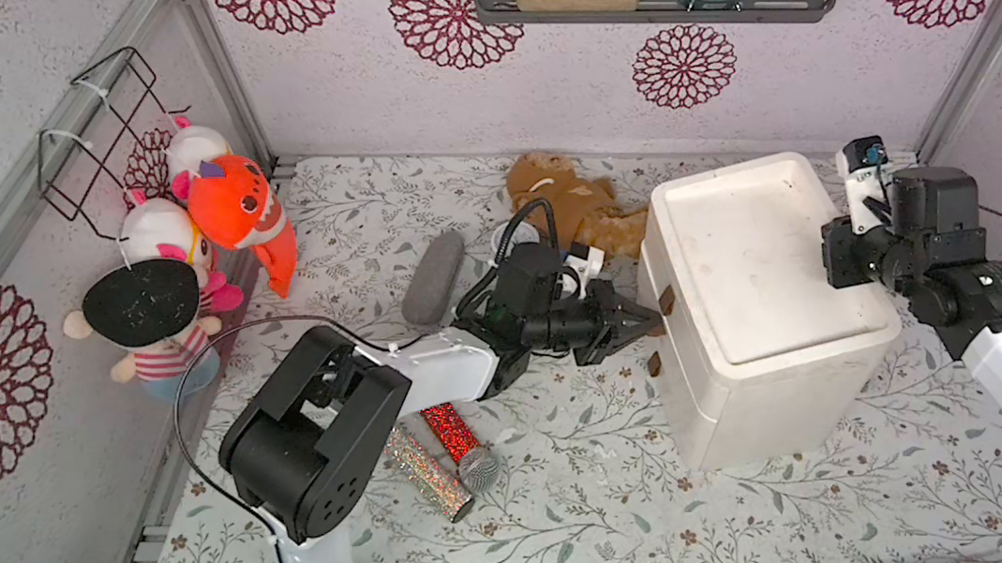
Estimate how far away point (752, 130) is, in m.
1.25
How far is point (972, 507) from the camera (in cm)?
86.0
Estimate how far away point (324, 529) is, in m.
0.50
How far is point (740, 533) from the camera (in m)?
0.84
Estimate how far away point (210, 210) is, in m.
0.90
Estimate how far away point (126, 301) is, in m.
0.77
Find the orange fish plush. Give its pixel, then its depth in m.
(233, 199), 0.905 m
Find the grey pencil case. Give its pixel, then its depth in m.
(435, 275), 1.054 m
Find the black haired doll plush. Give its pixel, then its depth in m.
(152, 306), 0.783 m
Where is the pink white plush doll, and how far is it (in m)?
(170, 229), 0.870 m
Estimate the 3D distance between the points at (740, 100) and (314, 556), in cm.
94.9
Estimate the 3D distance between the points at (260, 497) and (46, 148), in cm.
48.7
